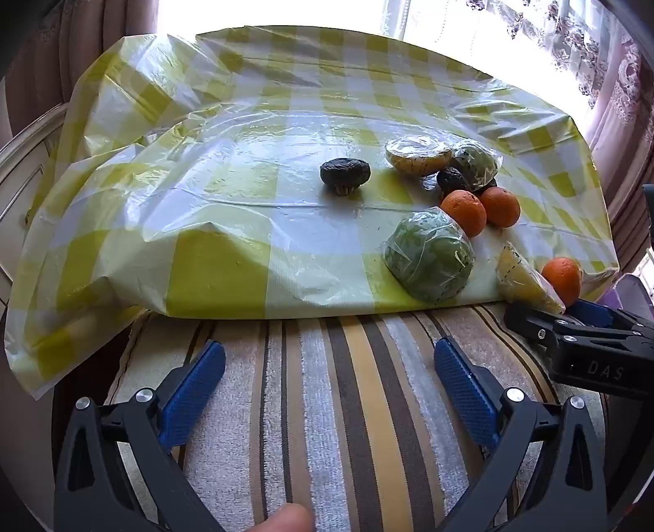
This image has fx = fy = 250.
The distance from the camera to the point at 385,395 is 10.0cm.
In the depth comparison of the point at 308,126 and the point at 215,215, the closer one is the point at 215,215.
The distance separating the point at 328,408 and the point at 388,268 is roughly 9.1cm.
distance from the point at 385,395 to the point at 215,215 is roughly 14.2cm
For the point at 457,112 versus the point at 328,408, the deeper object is the point at 457,112.
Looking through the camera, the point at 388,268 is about 15.4cm away.
